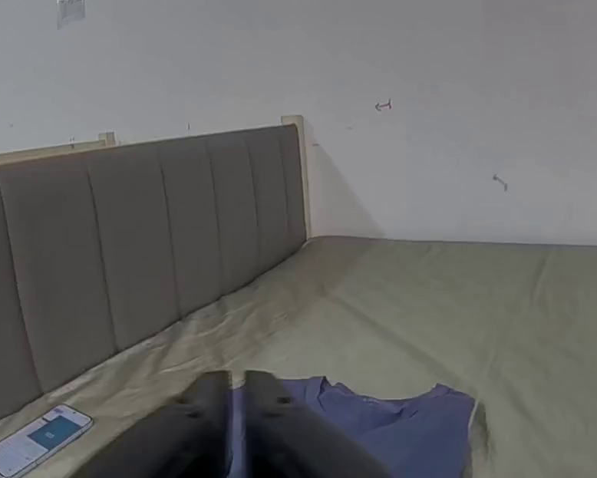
Depth-wise, of point (202,120) and point (565,395), the nearer is point (565,395).
Depth-wise, of point (588,187) and point (28,379), the nearer is point (28,379).
Depth-wise, of point (183,58) and point (44,113), the nearer is point (183,58).
